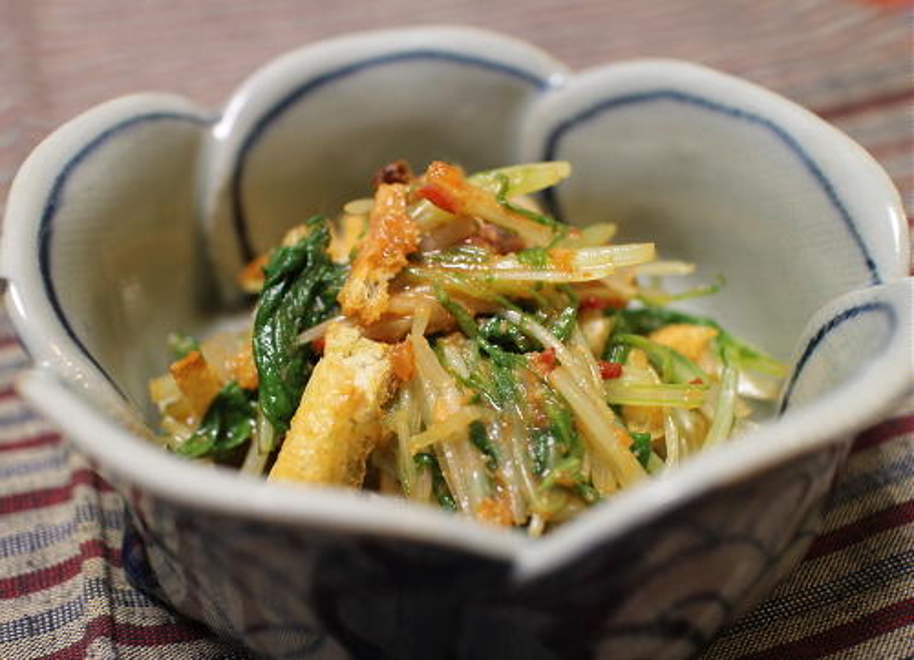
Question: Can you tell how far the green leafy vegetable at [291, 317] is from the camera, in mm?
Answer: 182 mm

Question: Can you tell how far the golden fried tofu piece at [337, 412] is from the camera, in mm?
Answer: 161 mm

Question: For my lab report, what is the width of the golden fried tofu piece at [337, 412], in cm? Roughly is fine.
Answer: 1 cm

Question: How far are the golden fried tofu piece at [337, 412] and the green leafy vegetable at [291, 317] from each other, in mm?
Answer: 25 mm

